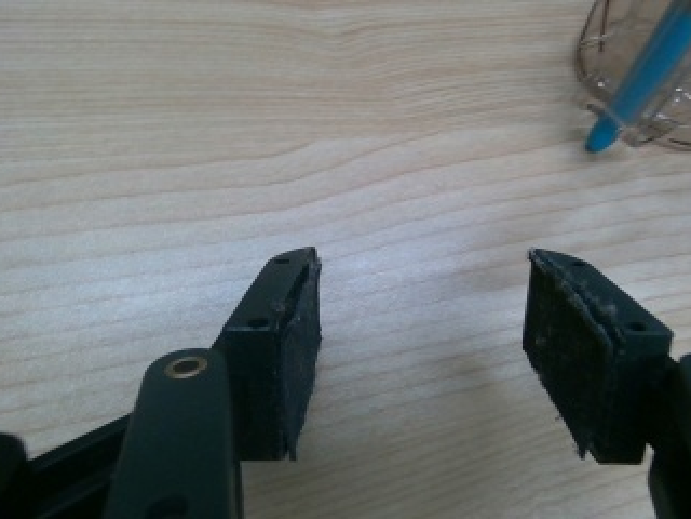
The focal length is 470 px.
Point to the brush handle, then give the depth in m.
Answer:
(646, 81), 0.119 m

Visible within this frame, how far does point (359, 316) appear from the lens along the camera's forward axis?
0.117m

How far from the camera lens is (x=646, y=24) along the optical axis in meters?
0.125

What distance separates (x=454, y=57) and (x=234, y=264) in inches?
4.30

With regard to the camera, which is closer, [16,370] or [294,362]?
[294,362]

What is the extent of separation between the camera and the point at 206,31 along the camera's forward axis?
16.0cm

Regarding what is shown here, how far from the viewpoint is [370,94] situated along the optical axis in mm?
154

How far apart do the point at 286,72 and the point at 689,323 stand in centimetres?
14.3

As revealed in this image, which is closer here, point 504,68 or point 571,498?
point 571,498

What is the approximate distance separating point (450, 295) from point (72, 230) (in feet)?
0.320

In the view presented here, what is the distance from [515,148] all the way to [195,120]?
9.9 centimetres

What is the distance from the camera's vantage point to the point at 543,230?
134 mm

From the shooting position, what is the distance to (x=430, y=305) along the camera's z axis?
4.73 inches

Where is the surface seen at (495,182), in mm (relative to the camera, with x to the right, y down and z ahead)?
(46, -24, 141)

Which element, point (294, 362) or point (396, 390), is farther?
point (396, 390)

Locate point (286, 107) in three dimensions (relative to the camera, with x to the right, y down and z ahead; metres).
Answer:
(-0.018, -0.048, 0.148)

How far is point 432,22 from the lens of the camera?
0.569ft

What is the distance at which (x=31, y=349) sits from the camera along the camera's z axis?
0.108 m
